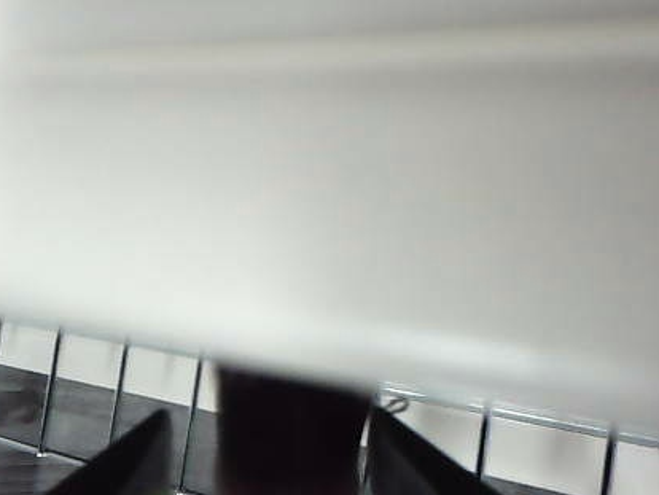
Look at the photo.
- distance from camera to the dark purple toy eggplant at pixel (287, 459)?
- roughly 138 millimeters
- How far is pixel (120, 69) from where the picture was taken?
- roughly 73 millimeters
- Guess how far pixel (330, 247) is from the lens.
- roughly 114 millimeters
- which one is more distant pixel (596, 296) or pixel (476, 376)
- pixel (476, 376)
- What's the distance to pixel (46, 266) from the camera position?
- roughly 80 millimeters
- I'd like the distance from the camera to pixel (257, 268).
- roughly 129 millimeters
